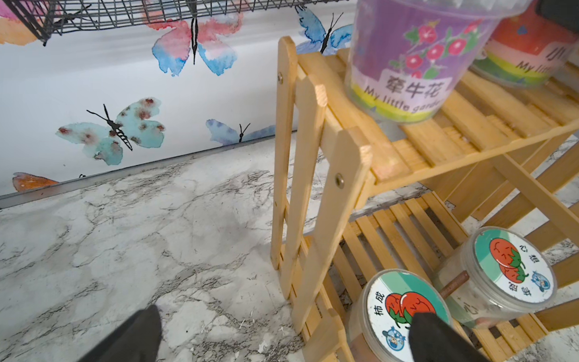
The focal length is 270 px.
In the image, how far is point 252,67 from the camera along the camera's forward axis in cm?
43.3

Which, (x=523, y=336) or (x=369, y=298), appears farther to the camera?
(x=523, y=336)

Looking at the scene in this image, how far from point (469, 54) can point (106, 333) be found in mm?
416

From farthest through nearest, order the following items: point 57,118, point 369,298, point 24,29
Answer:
point 57,118
point 24,29
point 369,298

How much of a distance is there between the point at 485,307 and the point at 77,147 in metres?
0.58

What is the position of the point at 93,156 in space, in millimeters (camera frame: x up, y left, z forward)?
(38, 321, 429)

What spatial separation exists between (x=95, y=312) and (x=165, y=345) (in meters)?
0.10

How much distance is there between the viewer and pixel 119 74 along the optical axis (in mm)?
363

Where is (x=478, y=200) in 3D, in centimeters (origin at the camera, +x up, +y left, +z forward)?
(-2.4, -26.6, 38.5)

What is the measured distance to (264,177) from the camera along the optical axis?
46.4 centimetres

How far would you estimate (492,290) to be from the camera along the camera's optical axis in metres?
0.28

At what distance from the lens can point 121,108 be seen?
394 millimetres

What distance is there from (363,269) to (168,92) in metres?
0.38

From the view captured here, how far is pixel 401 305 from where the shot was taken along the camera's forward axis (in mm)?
257

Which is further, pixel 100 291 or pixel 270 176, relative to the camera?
pixel 270 176

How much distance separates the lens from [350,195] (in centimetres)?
12.1

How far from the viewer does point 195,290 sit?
0.35 m

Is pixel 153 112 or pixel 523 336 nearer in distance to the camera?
pixel 523 336

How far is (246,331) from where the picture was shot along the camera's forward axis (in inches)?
12.93

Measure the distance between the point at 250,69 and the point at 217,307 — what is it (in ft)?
1.10

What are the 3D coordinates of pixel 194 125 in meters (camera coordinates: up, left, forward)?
(0.091, 0.167, 0.463)

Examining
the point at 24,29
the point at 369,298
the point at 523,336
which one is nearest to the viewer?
the point at 369,298

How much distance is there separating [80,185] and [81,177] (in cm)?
2.8
